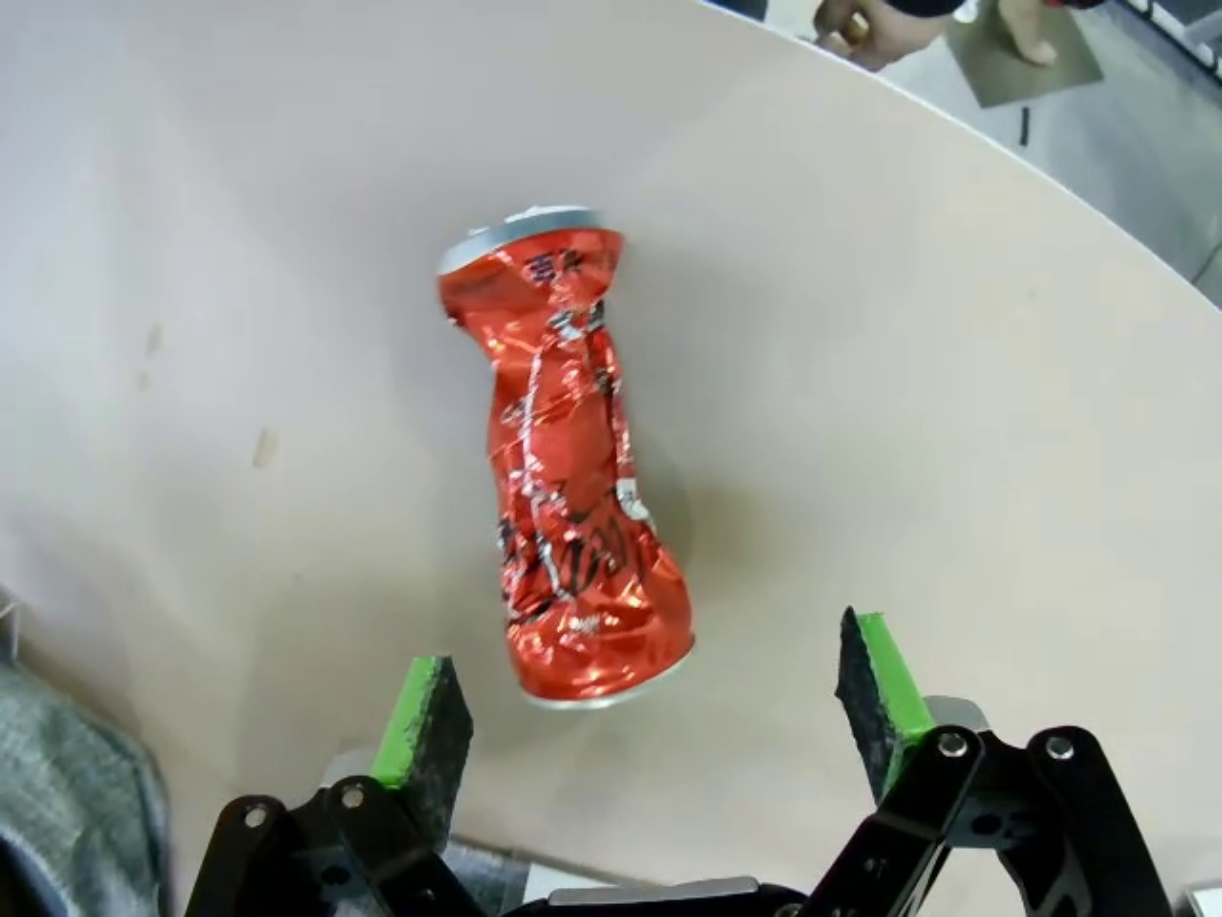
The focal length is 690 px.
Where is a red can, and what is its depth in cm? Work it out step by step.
Location: (564, 459)
Opposite edges: (520, 213), (612, 699)
Apparent size = √((612 − 520)² + (699 − 213)²) = 495 px
Real size ≈ 12.0 cm
Distance = focal length × real size ÷ apparent size = 690 × 12.0 ÷ 495 = 16.7 cm
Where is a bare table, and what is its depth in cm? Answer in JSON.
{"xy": [228, 228], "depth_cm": 19.8}
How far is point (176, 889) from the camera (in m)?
0.225
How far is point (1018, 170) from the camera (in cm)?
20.4
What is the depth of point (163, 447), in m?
0.205
